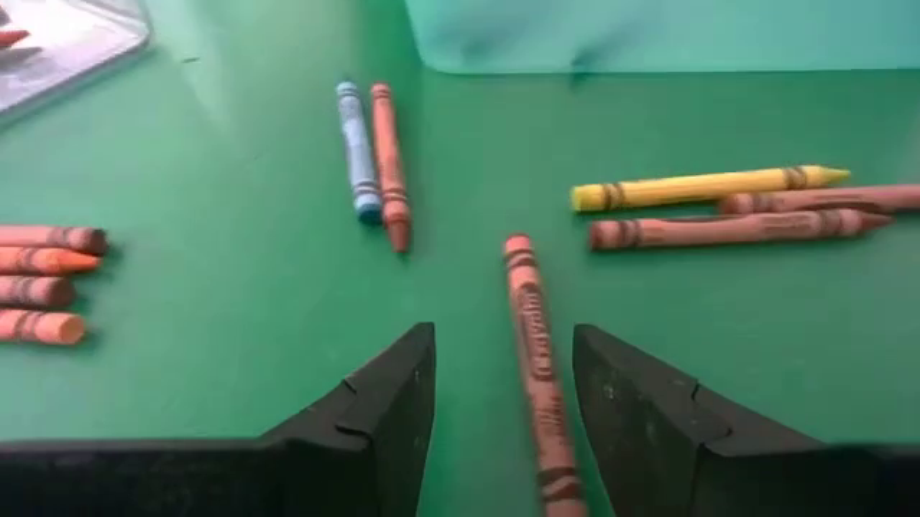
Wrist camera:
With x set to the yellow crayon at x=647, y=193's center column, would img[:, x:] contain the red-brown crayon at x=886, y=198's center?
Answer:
Yes.
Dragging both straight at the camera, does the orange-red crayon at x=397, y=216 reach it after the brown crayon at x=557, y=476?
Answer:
Yes.
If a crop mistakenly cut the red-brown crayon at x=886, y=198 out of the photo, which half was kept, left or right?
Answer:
Left.
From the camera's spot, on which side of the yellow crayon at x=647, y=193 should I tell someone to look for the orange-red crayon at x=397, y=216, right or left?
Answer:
Left.
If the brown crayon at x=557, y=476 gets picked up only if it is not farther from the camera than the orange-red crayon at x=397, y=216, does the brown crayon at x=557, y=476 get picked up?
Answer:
Yes.
